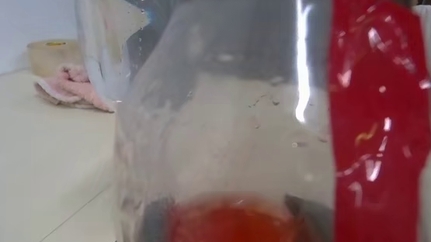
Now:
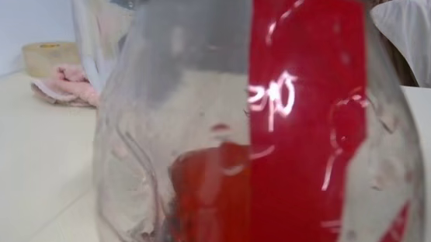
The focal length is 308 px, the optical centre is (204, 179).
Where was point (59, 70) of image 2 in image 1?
[64, 69]
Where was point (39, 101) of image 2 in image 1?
[42, 101]
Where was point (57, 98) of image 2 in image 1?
[61, 99]
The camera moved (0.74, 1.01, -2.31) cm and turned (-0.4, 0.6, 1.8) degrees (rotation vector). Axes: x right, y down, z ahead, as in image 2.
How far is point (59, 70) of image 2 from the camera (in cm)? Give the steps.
Match in image 1: (64, 69)
Lens distortion: small
With the camera's turn undone = (64, 69) rotated by (0.4, -0.6, -1.8) degrees = (56, 71)
Disparity in x = 56 - 59 = -3 px, too small to triangulate
Depth by eye ≈ 51.0 cm
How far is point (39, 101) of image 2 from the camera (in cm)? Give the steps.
Match in image 1: (42, 101)
Lens distortion: small
With the camera's turn undone = (42, 101) rotated by (0.4, -0.6, -1.8) degrees = (35, 103)
Disparity in x = 35 - 39 = -4 px, too small to triangulate
Depth by eye ≈ 47.4 cm
